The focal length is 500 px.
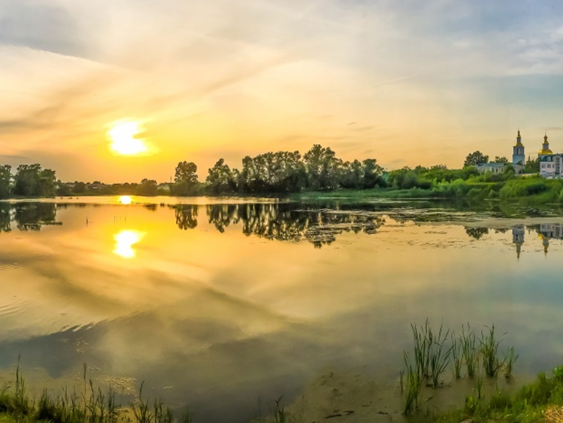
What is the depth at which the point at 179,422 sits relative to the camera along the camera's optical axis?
23.1 ft

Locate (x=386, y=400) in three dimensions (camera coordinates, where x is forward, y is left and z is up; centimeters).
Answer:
(748, -159, -286)

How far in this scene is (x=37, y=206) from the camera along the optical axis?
7443 cm

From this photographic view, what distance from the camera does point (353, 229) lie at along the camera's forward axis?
109 ft

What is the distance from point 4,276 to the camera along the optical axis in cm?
1832

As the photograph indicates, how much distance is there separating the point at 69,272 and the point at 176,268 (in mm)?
3976

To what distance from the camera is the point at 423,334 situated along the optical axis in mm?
10491

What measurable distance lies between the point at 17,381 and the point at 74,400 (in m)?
0.98

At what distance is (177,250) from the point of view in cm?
2507

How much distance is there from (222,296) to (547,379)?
9381mm

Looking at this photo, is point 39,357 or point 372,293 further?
point 372,293

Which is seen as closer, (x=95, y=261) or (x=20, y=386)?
(x=20, y=386)

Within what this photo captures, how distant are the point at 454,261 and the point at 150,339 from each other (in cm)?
1334

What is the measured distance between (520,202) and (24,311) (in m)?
68.8

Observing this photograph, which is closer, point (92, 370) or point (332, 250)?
point (92, 370)

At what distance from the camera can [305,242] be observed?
27019 mm

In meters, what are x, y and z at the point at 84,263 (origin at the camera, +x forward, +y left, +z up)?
(21.48, 8.39, -2.22)

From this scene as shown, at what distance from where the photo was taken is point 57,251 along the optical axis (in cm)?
2505

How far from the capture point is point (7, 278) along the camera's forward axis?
1796cm

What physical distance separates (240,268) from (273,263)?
5.24 ft

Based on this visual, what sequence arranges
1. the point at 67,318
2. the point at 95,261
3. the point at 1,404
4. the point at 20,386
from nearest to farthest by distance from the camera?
the point at 1,404 → the point at 20,386 → the point at 67,318 → the point at 95,261

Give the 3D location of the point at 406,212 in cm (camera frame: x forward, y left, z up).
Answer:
(5119, -1302, -15)

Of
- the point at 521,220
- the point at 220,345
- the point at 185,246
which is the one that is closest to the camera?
the point at 220,345
